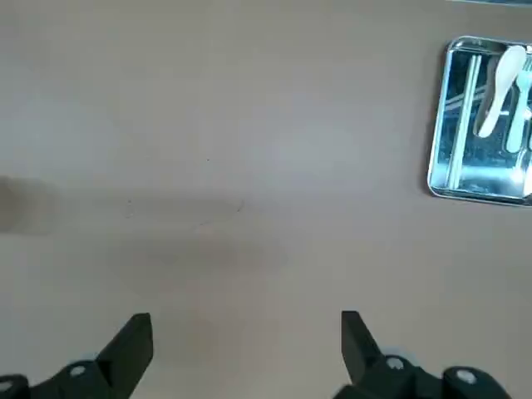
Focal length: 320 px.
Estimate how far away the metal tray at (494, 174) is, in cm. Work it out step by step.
Real size: about 27.1 cm
Opposite edges: (478, 200), (495, 40)
Size in the image = sqrt((495 - 478)^2 + (200 - 40)^2) = 161 px
Depth = focal length * real size / size in the image = 320 * 27.1 / 161 = 53.9 cm
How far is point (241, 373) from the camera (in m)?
0.584
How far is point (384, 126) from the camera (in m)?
0.554
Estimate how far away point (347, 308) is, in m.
0.576
